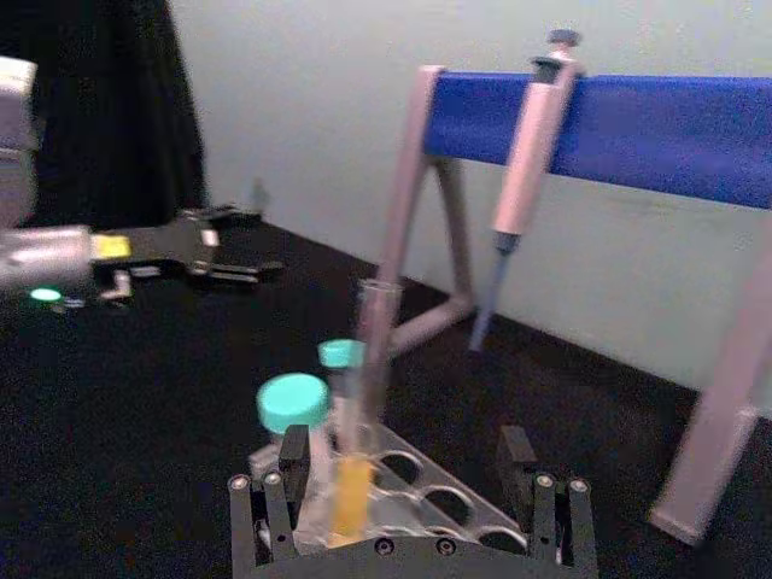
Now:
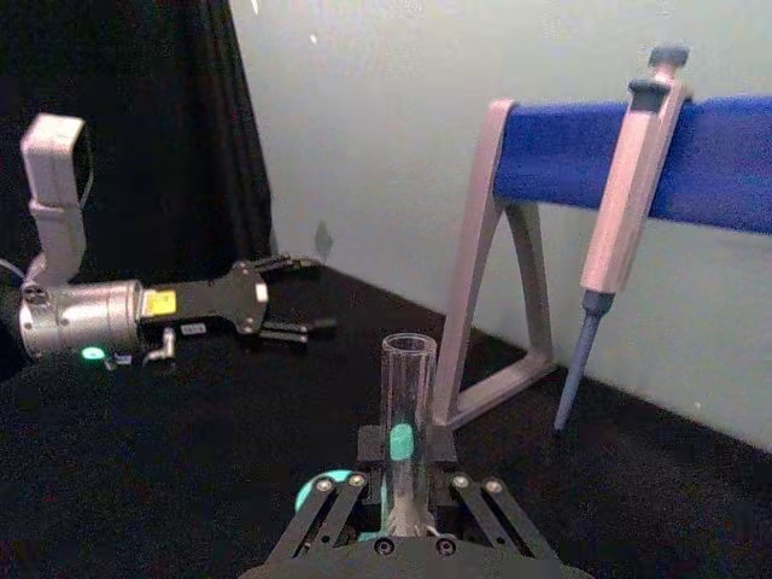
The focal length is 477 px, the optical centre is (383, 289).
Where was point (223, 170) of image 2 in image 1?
[151, 120]
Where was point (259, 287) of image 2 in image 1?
[208, 233]
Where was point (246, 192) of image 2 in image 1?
[176, 143]
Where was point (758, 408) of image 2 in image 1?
[630, 333]
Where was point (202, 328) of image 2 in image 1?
[152, 271]
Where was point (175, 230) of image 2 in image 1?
[101, 182]
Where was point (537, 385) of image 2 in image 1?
[460, 324]
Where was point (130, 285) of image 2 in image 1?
[83, 229]
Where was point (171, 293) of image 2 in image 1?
[121, 238]
